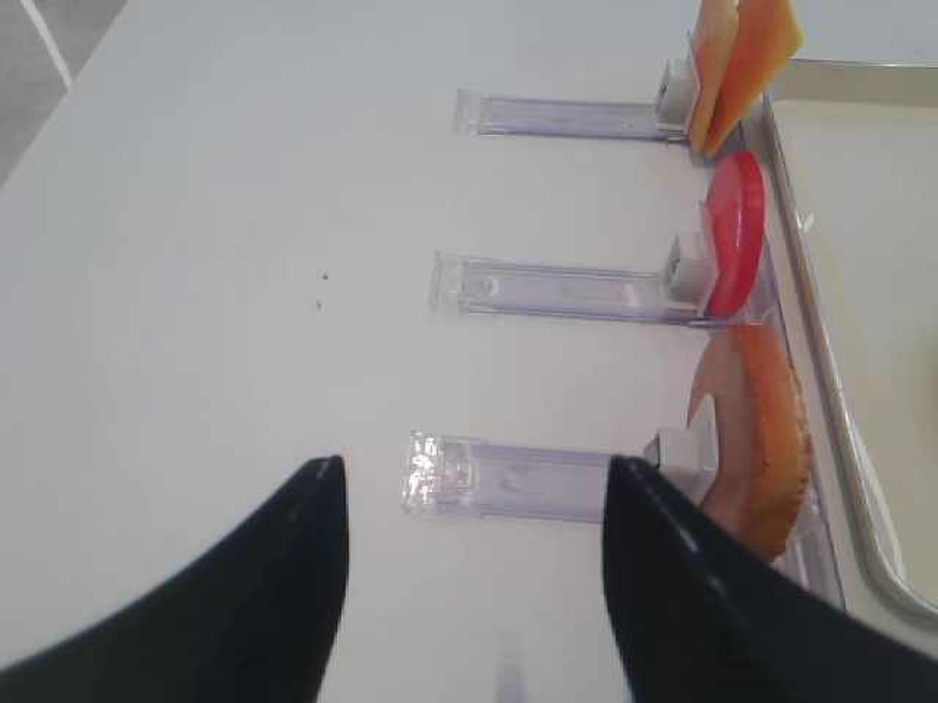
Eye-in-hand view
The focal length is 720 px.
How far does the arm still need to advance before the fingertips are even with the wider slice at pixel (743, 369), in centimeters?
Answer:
13.5 cm forward.
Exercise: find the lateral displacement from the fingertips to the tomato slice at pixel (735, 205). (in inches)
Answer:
4.9 in right or so.
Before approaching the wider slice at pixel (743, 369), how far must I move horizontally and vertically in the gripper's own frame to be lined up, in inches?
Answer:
It's 3.9 in right and 1.7 in down in the gripper's frame.
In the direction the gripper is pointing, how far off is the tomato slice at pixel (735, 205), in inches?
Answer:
Close to 9.0 in.
